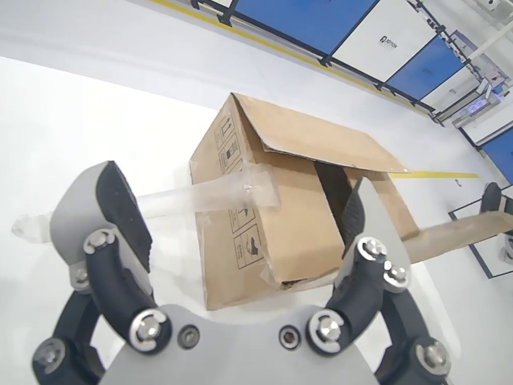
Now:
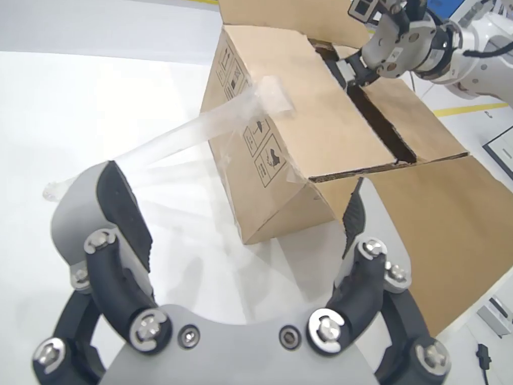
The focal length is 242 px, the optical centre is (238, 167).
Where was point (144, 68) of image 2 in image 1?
[144, 101]
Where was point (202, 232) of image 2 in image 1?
[169, 289]
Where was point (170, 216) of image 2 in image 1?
hidden
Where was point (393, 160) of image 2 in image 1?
hidden
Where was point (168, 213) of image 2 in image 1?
hidden
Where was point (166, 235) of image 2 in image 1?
hidden
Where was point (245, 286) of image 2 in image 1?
hidden
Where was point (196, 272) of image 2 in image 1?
hidden
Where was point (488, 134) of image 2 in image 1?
[455, 203]
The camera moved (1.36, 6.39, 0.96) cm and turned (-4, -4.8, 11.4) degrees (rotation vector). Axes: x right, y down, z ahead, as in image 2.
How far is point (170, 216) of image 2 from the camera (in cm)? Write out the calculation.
Same point in image 1: hidden, so can't triangulate
Depth by eye ≈ 31.0 cm
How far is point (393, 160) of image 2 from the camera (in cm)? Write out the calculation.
Same point in image 1: hidden, so can't triangulate
Depth by eye ≈ 24.2 cm
